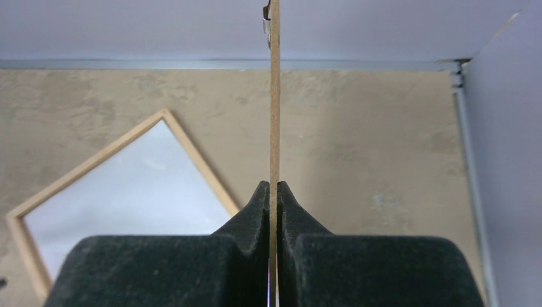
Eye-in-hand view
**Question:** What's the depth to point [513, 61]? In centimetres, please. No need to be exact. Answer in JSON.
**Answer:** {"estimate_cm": 44}

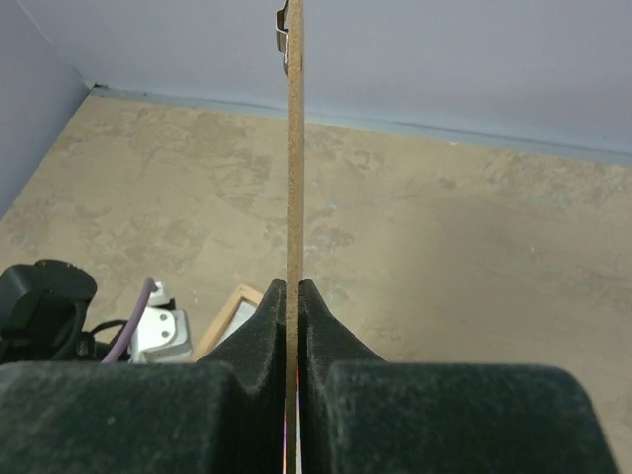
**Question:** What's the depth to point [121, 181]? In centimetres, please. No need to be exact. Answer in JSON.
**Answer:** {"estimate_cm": 70}

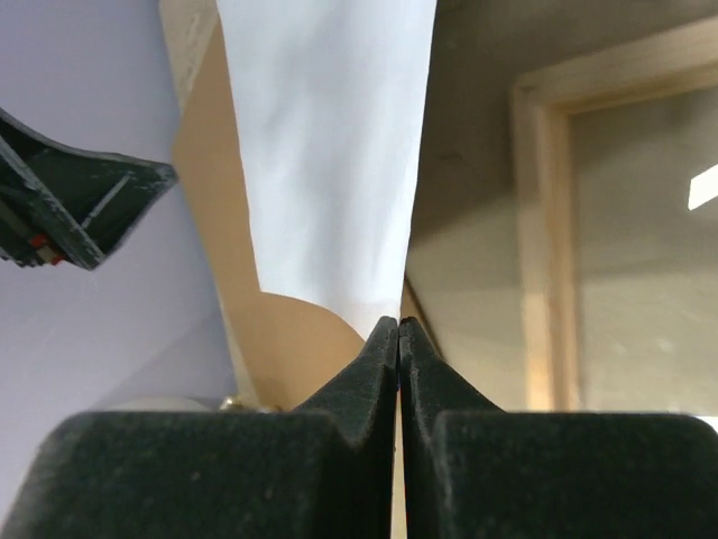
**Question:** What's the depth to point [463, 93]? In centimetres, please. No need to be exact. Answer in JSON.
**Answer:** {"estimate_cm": 27}

